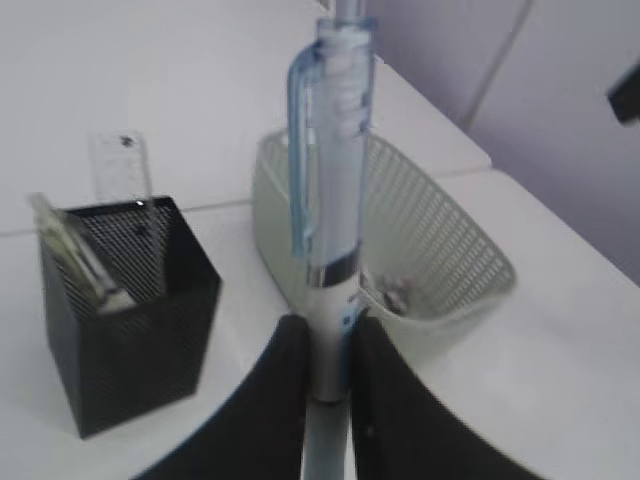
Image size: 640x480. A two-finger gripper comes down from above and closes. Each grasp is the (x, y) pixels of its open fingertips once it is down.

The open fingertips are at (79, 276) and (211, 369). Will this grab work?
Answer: No

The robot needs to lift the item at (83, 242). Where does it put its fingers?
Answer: [[20, 236], [204, 237]]

